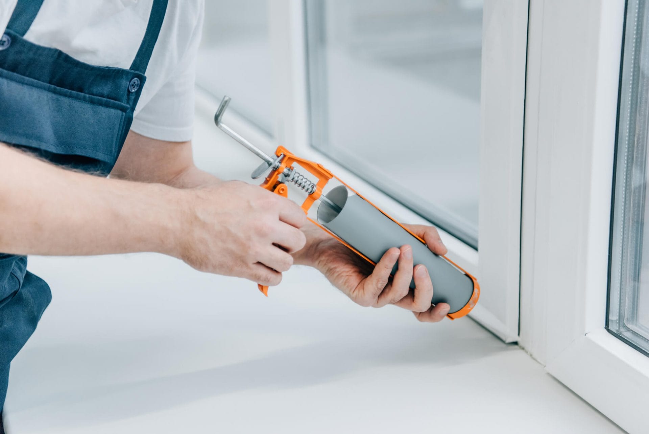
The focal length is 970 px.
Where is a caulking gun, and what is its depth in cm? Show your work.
Location: (358, 221)
Edge pixels: (214, 121), (475, 303)
Size in the image = √((475 − 214)² + (303 − 121)²) = 318 px
Physical size ≈ 37.1 cm
Distance from the camera = focal length × physical size ÷ size in the image = 970 × 37.1 ÷ 318 = 113.2 cm
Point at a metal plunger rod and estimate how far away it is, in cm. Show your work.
Location: (259, 151)
Edge pixels: (215, 113), (339, 212)
Size in the image = √((339 − 215)² + (212 − 113)²) = 159 px
Physical size ≈ 17.9 cm
Distance from the camera = focal length × physical size ÷ size in the image = 970 × 17.9 ÷ 159 = 109.2 cm
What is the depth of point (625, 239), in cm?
108.9
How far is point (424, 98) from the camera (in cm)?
158.4
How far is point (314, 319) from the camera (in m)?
1.337
